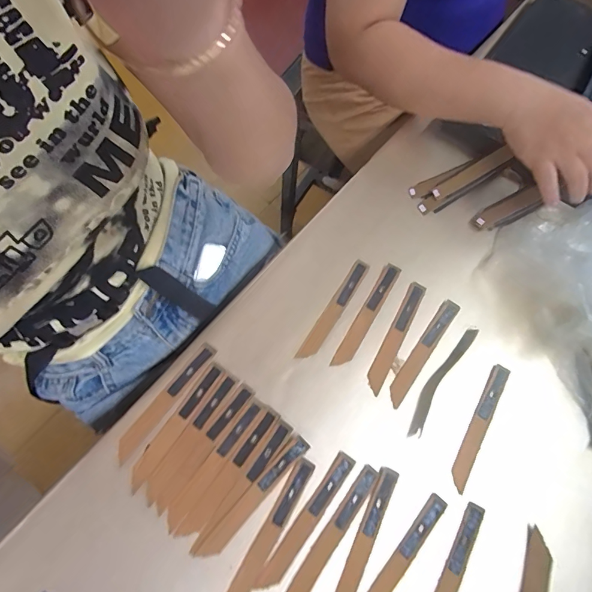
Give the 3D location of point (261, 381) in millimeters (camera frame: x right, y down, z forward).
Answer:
(-33, 83, 381)

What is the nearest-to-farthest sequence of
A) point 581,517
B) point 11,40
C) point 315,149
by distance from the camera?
point 11,40, point 581,517, point 315,149

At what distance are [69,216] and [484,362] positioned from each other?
378 mm

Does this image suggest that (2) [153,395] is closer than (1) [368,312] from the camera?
Yes

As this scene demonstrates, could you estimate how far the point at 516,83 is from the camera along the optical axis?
1.260ft

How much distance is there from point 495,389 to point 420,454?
9.9cm

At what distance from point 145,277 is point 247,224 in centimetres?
16.7

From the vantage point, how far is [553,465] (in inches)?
14.44

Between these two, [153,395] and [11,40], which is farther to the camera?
[153,395]

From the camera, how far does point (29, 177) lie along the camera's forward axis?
0.698 feet

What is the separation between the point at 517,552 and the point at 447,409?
0.125 metres

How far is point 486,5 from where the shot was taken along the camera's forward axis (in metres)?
0.561

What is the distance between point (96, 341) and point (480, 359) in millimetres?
391

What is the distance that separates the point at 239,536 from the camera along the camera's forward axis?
0.333m

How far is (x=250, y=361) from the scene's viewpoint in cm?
38.8

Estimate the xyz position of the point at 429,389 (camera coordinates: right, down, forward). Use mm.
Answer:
(131, 92, 390)

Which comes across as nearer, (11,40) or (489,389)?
(11,40)

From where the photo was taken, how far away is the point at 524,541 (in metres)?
0.341

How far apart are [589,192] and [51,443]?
123.8 cm

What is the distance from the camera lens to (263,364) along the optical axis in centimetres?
38.8

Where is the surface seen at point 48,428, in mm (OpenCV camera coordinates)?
(-659, 352, 1059)

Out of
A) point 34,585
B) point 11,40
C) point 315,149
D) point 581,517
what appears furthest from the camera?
point 315,149

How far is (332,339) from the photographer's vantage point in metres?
0.403
